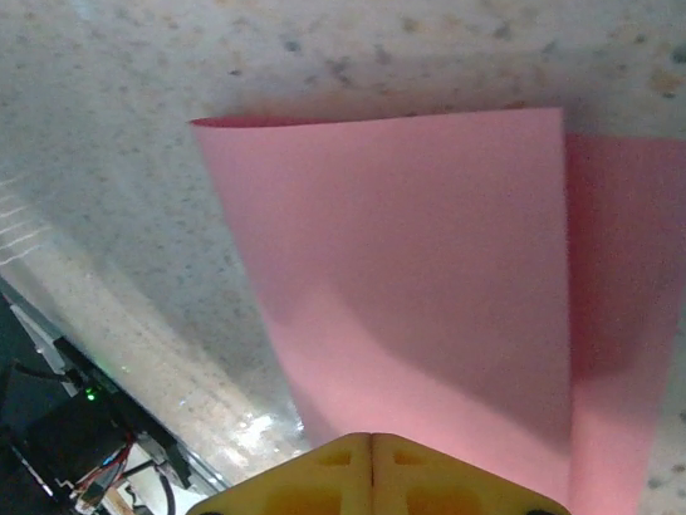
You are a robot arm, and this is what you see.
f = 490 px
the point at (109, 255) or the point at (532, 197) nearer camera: the point at (532, 197)
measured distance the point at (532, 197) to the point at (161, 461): 43.1 centimeters
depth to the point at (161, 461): 41.6 centimeters
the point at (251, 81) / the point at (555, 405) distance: 8.8 centimeters
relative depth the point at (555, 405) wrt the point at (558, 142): 2.2 centimeters
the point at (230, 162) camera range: 11.7 centimeters
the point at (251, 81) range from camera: 10.5 centimeters
